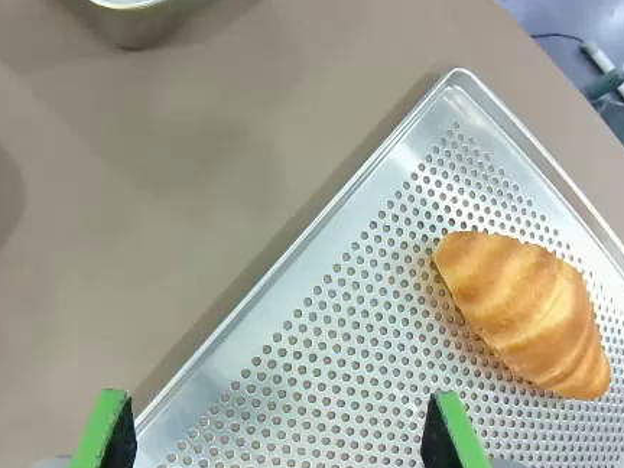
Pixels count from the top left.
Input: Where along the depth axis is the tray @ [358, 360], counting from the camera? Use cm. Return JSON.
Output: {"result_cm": 27.3}
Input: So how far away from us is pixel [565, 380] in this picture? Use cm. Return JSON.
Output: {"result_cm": 27.0}
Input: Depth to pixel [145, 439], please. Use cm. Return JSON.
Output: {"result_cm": 23.8}
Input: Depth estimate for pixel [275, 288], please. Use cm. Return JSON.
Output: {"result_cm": 26.7}
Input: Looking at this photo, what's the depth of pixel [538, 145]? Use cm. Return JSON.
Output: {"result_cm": 31.6}
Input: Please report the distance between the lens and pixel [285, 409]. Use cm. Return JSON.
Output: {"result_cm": 25.9}
